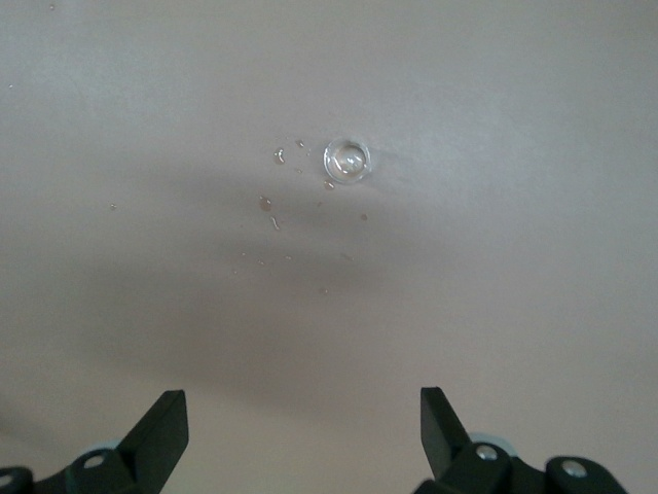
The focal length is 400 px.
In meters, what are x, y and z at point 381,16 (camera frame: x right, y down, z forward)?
(0.058, -0.268, 0.456)

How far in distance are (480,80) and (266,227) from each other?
0.313 metres

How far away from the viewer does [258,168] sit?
50.9 cm

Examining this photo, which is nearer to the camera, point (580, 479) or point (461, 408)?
point (580, 479)

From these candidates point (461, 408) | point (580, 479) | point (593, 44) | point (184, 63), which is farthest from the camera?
point (461, 408)

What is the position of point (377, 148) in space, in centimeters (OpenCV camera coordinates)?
(5.6, -12.2, 48.5)

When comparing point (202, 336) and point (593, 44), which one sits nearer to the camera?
point (593, 44)

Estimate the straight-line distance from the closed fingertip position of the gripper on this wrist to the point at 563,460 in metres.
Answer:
0.095

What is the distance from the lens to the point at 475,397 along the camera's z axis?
1.727 feet

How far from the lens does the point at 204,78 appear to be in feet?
1.631

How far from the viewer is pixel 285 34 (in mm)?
474

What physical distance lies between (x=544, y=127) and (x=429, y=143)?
0.130m

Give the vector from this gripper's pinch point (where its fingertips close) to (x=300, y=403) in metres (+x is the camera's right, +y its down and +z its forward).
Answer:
(-0.033, 0.160, 0.400)

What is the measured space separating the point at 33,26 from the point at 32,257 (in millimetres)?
313

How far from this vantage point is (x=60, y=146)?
54.0 centimetres

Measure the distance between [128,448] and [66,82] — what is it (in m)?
0.574

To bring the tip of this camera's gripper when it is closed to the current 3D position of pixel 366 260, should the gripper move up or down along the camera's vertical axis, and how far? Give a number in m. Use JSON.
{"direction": "up", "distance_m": 0.044}

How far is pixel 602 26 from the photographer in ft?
1.402

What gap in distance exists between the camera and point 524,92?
0.450 meters

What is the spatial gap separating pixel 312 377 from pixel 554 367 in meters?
0.317

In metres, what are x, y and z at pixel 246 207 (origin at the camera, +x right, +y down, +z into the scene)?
(-0.111, -0.054, 0.521)

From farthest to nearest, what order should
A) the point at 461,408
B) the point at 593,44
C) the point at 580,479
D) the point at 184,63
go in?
the point at 461,408 → the point at 184,63 → the point at 593,44 → the point at 580,479

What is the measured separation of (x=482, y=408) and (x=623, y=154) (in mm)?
354

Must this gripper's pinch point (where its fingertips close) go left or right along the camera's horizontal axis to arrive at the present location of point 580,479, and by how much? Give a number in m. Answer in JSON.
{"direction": "right", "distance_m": 0.069}

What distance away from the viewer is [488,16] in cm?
44.1

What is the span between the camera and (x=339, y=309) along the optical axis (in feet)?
1.737
